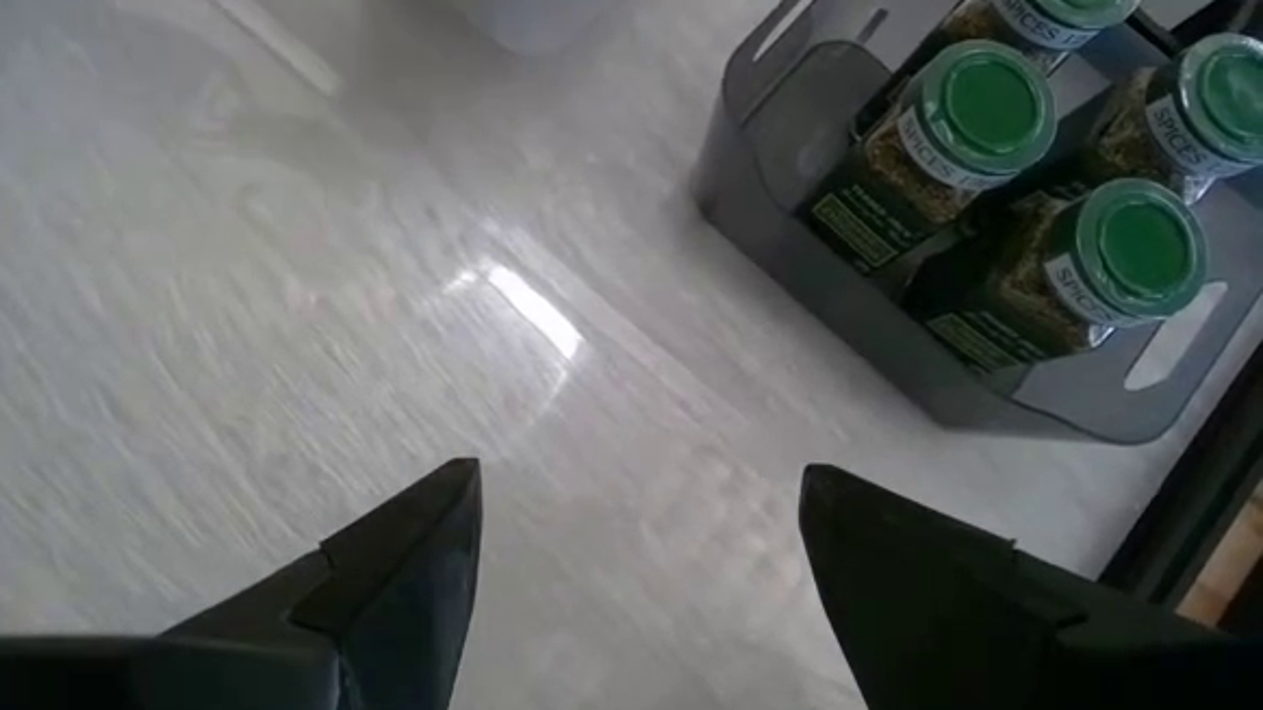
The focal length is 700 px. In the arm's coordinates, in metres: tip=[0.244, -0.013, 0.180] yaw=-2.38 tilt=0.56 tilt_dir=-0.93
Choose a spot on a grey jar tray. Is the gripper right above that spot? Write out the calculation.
Grey jar tray: at (804, 74)
Where the gripper would land: (570, 500)
Offset right in the image ≈ 0.112 m
Offset up in the image ≈ 0.201 m
Image right, in the arm's axes = (cos(yaw), sin(yaw)) = (cos(-2.38), sin(-2.38)) = (-0.724, -0.690)
Image up, in the arm's axes = (-sin(yaw), cos(yaw)) = (0.690, -0.724)
Move = offset right × image right + offset up × image up = 0.112 × (-0.724, -0.690) + 0.201 × (0.690, -0.724) = (0.058, -0.223) m
Goal = tip + move = (0.244, -0.013) + (0.058, -0.223) = (0.302, -0.236) m
Length of the move = √(0.058² + (-0.223)²) = 0.230 m
Lined up (within 0.02 m)? 0.230 ≥ 0.02, so no
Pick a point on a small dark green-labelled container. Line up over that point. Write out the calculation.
Small dark green-labelled container: at (1088, 268)
Where the gripper would land: (570, 500)
Offset right in the image ≈ 0.148 m
Offset up in the image ≈ 0.067 m
Image right, in the arm's axes = (cos(yaw), sin(yaw)) = (cos(-2.38), sin(-2.38)) = (-0.724, -0.690)
Image up, in the arm's axes = (-sin(yaw), cos(yaw)) = (0.690, -0.724)
Move = offset right × image right + offset up × image up = 0.148 × (-0.724, -0.690) + 0.067 × (0.690, -0.724) = (-0.061, -0.151) m
Goal = tip + move = (0.244, -0.013) + (-0.061, -0.151) = (0.183, -0.164) m
Length of the move = √((-0.061)² + (-0.151)²) = 0.163 m
Lined up to begin with (within 0.02 m)? 0.163 ≥ 0.02, so no
